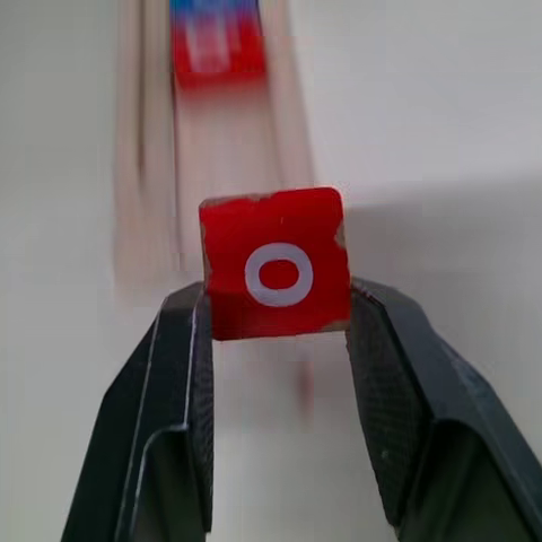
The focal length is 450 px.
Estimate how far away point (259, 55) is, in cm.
15.9
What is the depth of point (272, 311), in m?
0.09
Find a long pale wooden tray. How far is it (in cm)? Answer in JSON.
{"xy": [188, 149], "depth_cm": 15.4}
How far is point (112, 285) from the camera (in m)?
0.14
